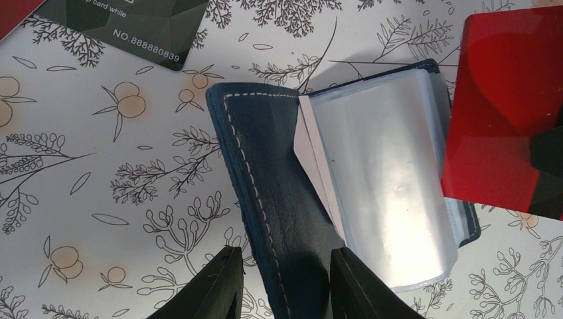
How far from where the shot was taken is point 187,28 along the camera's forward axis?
12.4 cm

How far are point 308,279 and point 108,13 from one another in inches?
5.02

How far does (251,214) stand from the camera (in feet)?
0.221

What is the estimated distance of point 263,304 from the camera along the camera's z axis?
0.439 feet

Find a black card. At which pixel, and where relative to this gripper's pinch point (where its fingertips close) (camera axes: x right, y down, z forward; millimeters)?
(127, 26), offset (-67, -89, 23)

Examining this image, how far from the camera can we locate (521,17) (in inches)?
4.22

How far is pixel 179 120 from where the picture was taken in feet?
0.407

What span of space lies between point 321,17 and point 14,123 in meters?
0.137

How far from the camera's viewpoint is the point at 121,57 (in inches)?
4.66

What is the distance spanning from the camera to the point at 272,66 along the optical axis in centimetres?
13.4

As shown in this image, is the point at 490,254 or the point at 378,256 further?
the point at 490,254

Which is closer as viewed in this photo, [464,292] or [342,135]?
[342,135]

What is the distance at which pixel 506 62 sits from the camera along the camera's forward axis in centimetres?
11.3

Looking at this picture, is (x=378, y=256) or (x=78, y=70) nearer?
(x=78, y=70)

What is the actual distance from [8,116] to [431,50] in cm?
19.7

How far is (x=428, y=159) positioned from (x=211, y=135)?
4.10 inches

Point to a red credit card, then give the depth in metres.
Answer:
[498,113], 0.121 metres

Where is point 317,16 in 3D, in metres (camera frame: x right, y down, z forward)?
(0.017, -0.069, 0.140)

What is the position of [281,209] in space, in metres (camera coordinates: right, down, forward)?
(0.000, 0.014, 0.078)
